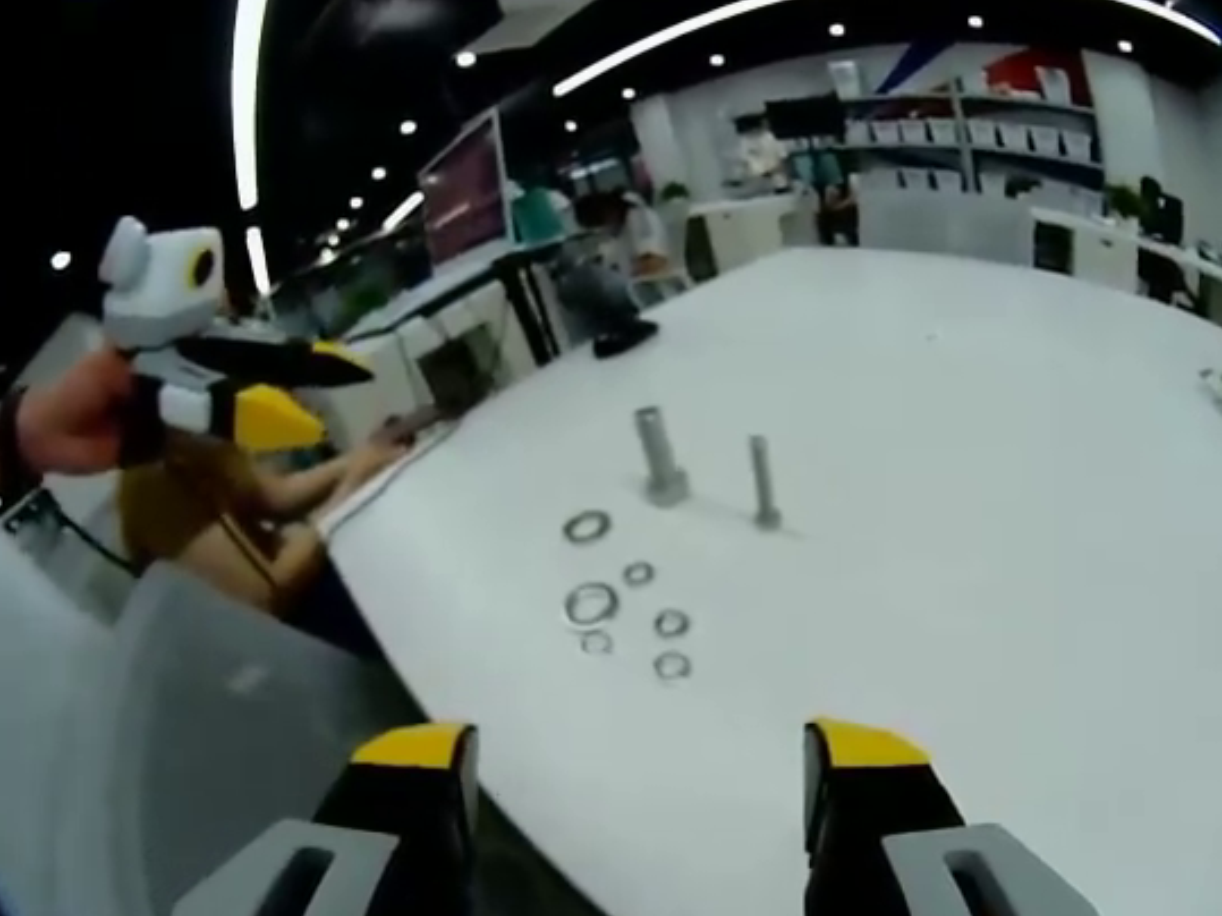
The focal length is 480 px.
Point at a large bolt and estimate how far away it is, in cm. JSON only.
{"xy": [660, 452], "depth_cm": 31.9}
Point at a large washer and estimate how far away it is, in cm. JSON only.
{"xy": [590, 527], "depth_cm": 34.3}
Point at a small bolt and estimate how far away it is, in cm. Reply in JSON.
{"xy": [765, 484], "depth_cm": 28.3}
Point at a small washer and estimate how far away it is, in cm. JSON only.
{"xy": [638, 570], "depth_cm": 29.4}
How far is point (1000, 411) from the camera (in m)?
0.310
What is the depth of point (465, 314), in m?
2.086
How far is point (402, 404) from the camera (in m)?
1.998
